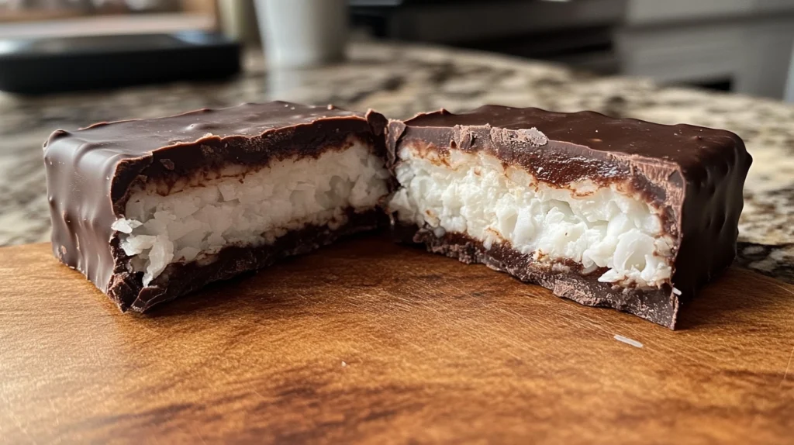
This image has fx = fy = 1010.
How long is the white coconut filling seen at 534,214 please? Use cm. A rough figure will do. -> 4cm or so.
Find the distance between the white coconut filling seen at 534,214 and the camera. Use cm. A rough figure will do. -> Close to 13cm.
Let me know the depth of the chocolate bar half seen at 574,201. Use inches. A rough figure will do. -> Roughly 5in.
